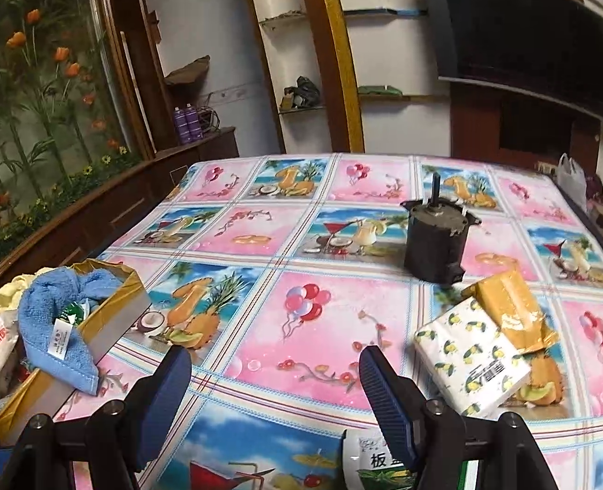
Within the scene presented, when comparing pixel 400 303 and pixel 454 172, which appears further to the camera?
pixel 454 172

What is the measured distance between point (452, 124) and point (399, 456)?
158.6cm

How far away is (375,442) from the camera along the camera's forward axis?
132 millimetres

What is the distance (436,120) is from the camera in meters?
1.297

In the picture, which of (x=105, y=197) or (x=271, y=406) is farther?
(x=105, y=197)

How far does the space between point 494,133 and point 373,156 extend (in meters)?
1.219

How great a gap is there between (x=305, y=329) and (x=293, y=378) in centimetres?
4.6

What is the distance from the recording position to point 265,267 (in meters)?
0.296

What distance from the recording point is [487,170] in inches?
16.87

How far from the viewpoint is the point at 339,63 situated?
47.91 inches

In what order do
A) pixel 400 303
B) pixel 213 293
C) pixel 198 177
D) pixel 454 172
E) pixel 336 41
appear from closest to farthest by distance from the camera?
pixel 400 303
pixel 213 293
pixel 454 172
pixel 198 177
pixel 336 41

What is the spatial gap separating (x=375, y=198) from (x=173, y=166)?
1.246 meters

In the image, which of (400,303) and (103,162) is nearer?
(400,303)

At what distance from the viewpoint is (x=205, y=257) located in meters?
0.332

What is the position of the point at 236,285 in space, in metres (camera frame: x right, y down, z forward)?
(-0.065, 0.040, 0.279)

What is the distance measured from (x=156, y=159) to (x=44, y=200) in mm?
605

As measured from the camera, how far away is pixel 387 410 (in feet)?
0.262

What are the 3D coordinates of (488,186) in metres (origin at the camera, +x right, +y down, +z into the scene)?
(0.309, -0.103, 0.395)

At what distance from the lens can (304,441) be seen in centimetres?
14.1

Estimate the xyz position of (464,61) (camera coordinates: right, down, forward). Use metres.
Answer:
(0.769, -0.863, 0.968)

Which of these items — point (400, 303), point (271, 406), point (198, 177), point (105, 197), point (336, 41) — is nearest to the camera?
point (271, 406)

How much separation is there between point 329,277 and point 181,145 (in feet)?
4.718

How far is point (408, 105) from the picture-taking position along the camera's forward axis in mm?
1303
